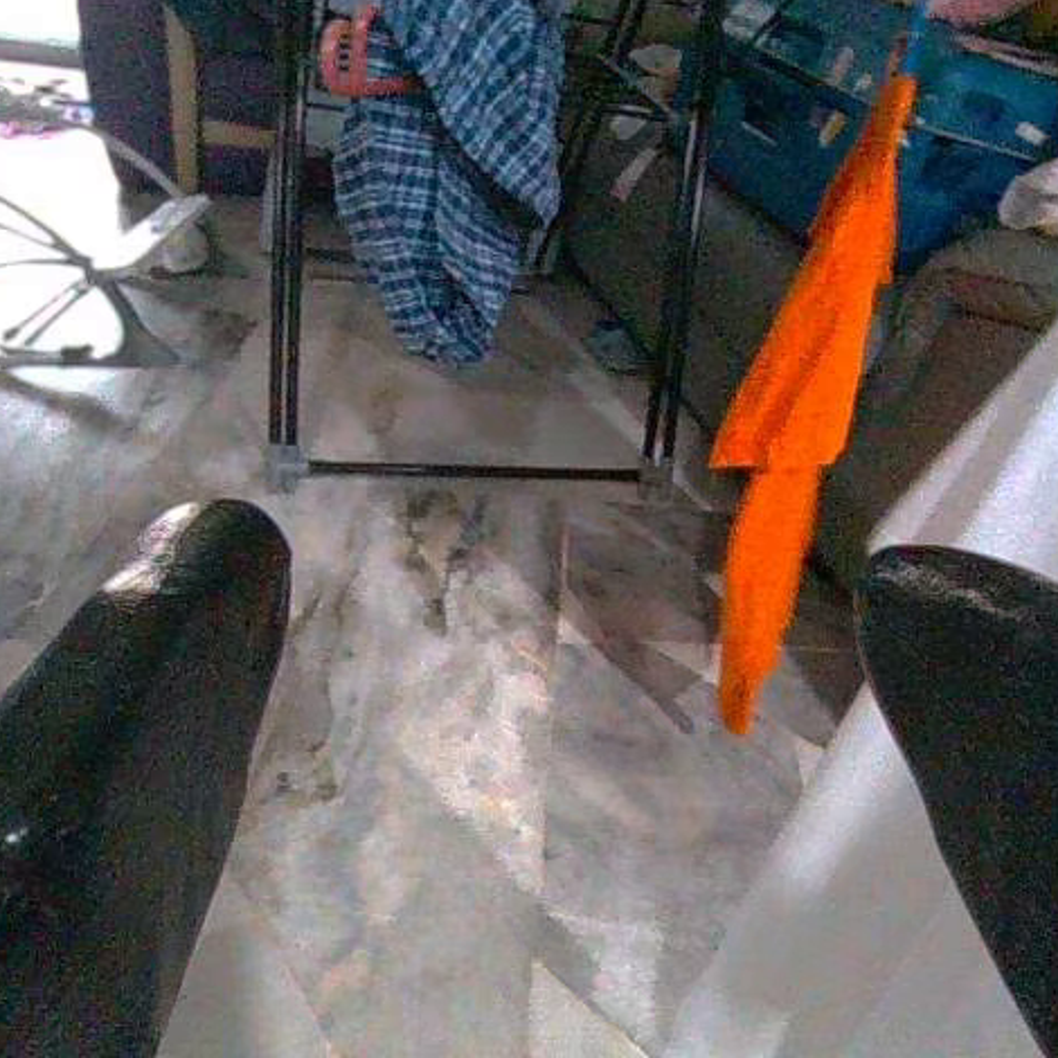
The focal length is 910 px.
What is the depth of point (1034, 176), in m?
1.008
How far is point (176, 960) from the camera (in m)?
0.075
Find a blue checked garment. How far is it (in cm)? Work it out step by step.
Position in the image: (444, 167)
Endpoints: (336, 168), (556, 172)
Size in the image = sqrt((556 - 336)^2 + (172 - 168)^2) = 220 px
Physical size ≈ 17.0 cm
Depth = focal length * physical size / size in the image = 910 * 17.0 / 220 = 70.3 cm
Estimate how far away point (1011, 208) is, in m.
1.033
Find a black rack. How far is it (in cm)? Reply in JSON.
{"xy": [293, 462], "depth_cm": 118.5}
